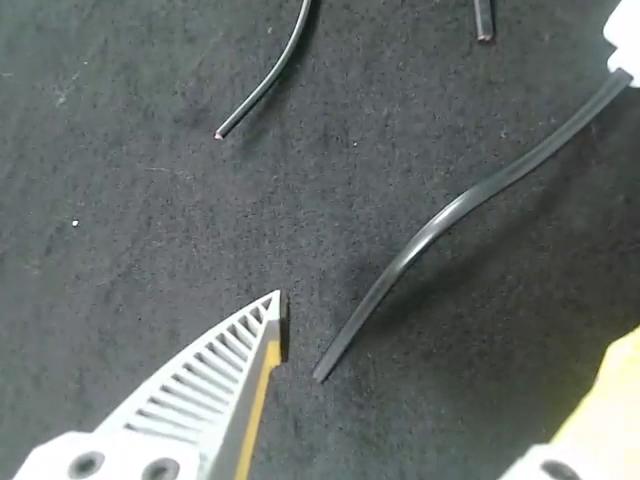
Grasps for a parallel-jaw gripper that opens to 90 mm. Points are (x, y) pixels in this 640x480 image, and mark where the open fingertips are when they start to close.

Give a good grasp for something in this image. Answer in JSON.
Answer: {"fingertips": [[222, 95], [274, 130]]}

